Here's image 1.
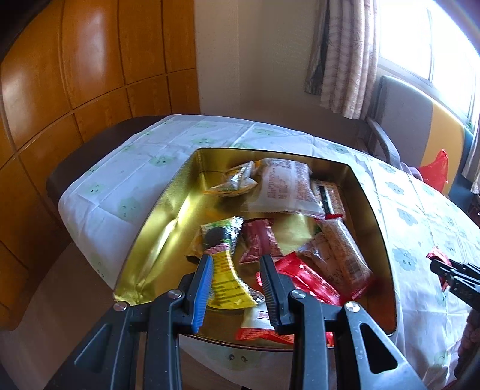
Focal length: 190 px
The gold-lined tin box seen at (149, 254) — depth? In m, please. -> 0.208
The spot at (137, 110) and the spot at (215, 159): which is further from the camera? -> spot at (137, 110)
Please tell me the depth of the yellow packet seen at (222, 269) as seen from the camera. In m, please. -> 0.166
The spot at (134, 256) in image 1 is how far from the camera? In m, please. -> 0.176
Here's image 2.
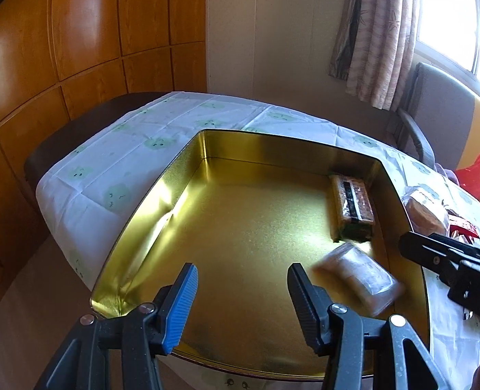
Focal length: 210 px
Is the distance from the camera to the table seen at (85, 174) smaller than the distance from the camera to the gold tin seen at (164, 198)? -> No
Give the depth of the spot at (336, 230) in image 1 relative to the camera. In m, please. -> 0.199
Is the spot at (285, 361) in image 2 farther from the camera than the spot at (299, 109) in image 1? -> No
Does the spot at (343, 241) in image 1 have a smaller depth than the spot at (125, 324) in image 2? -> No
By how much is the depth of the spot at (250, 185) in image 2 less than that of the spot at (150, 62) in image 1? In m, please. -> 0.584
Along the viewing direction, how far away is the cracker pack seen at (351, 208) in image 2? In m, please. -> 0.233
